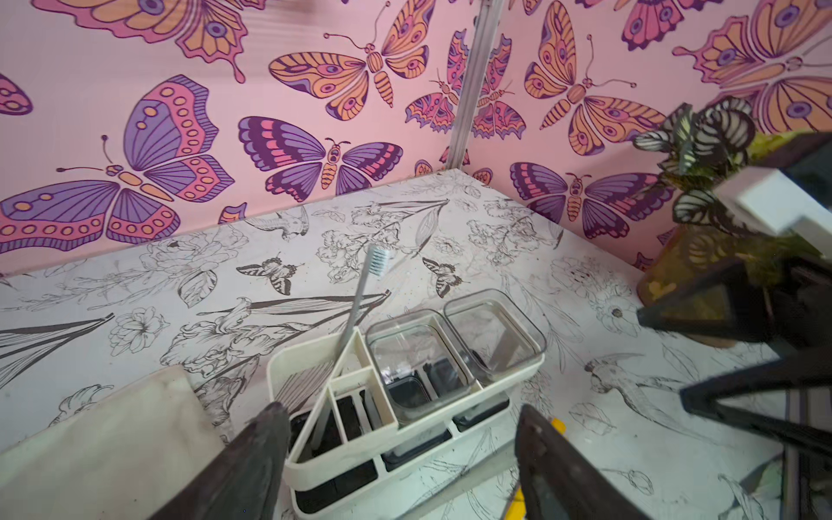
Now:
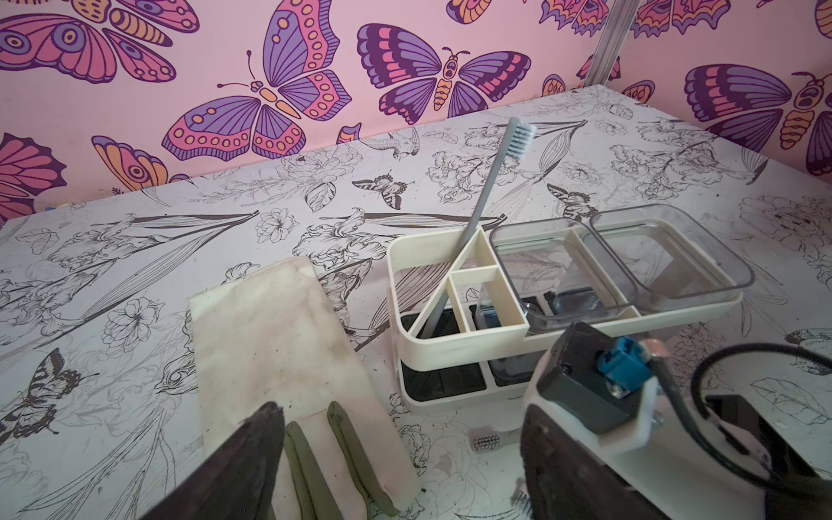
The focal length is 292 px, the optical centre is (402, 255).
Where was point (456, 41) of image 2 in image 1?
[337, 133]
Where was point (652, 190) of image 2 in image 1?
[497, 258]
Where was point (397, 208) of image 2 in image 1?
[286, 294]
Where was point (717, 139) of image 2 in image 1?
[534, 214]
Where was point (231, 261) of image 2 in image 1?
[68, 387]
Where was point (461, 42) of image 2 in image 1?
[341, 134]
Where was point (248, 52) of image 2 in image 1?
[104, 137]
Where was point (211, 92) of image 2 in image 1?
[47, 176]
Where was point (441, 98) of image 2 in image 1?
[328, 179]
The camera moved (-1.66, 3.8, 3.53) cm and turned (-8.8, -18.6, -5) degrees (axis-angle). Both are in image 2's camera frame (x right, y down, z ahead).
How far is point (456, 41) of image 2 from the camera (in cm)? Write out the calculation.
Same point in image 1: (337, 133)
Lens distortion: small, but non-square pixels can throw off triangulation
Depth: about 53.7 cm
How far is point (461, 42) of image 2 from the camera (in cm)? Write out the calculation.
Same point in image 1: (341, 134)
Lens distortion: small, but non-square pixels can throw off triangulation
Depth: about 54.2 cm
